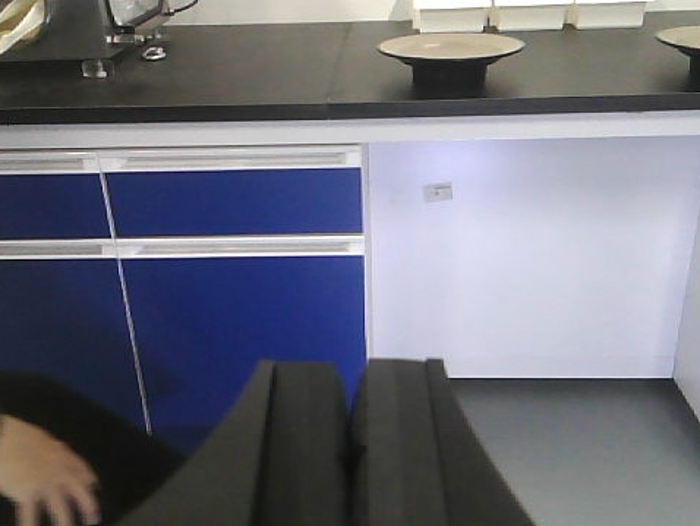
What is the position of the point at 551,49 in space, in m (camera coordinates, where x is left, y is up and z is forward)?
(-0.360, 0.383, 1.277)

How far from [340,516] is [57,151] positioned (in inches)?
43.24

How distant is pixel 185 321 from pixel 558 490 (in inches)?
29.57

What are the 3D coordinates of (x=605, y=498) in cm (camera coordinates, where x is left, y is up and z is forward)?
(-46.4, -42.7, 134.3)

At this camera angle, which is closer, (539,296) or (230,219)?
(230,219)

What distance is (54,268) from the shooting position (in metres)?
1.161

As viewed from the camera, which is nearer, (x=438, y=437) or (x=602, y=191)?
(x=438, y=437)

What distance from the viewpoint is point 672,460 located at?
142.1cm

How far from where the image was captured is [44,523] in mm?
610

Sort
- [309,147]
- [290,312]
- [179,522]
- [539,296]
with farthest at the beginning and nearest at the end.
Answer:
1. [539,296]
2. [290,312]
3. [309,147]
4. [179,522]

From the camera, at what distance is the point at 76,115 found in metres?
1.033

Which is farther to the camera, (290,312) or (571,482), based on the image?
(571,482)

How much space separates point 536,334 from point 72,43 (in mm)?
1092

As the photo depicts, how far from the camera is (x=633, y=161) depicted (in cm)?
141.0

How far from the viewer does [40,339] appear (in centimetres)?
122.0

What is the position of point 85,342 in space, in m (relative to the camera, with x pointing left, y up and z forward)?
(0.441, -0.131, 1.220)

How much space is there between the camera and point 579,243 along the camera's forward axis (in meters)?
1.492

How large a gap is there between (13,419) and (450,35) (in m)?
0.880

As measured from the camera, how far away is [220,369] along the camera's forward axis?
1242mm

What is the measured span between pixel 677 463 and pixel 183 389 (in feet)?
3.093

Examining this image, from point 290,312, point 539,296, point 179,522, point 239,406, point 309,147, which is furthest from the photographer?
point 539,296

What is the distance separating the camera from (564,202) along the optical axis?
145.3cm

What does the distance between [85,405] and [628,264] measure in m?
1.137
